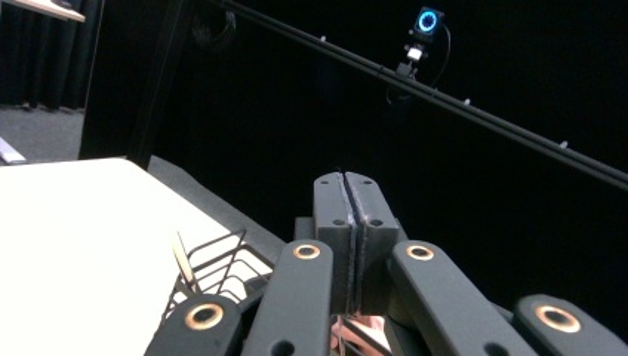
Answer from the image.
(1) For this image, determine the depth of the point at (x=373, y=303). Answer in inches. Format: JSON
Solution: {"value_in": 3.3}
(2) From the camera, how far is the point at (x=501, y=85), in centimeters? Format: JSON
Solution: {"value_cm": 106.0}
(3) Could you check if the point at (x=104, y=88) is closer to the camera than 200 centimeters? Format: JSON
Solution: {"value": true}
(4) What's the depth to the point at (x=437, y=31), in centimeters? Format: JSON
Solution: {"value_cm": 110.8}
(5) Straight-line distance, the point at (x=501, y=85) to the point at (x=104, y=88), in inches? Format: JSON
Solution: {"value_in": 59.6}
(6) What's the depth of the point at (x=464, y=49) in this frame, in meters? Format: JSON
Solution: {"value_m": 1.084}
